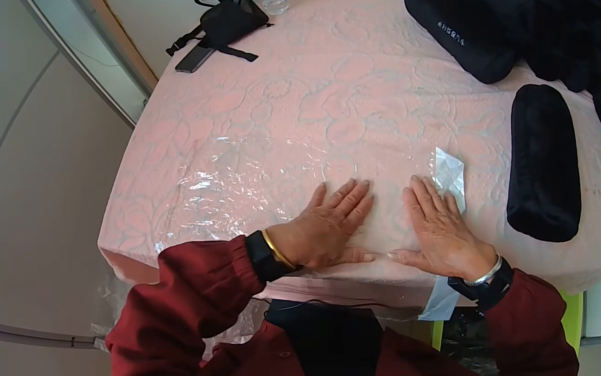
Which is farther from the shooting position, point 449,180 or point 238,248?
point 449,180

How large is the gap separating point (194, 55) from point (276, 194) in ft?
1.55

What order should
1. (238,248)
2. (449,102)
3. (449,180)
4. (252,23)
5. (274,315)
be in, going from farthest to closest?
(252,23) > (274,315) > (449,102) > (449,180) > (238,248)

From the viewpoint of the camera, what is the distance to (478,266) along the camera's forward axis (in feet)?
0.89

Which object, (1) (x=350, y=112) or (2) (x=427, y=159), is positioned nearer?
(2) (x=427, y=159)

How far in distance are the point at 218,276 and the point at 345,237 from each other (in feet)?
0.56

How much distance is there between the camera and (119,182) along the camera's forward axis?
19.54 inches

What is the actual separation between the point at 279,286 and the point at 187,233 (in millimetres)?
222

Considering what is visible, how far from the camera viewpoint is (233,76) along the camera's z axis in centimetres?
57.9

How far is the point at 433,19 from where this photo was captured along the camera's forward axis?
1.613 ft

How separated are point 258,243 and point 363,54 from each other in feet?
1.55

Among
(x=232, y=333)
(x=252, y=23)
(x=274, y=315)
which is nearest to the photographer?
(x=274, y=315)

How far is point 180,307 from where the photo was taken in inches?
9.83

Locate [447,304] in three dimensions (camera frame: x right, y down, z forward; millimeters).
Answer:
(224, 171, 352)

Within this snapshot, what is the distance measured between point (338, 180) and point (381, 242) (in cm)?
11.7

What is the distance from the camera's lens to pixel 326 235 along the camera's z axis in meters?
0.34

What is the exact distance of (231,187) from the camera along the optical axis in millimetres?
450

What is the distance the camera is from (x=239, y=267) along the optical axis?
0.948 feet

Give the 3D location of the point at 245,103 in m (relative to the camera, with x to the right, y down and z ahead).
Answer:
(-0.109, -0.170, 0.534)

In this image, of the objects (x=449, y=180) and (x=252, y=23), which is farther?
(x=252, y=23)

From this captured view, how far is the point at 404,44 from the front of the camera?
0.56m

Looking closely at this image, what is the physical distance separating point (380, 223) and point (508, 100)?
414 millimetres

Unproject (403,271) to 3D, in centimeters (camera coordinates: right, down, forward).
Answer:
(14.4, 11.4, 35.8)
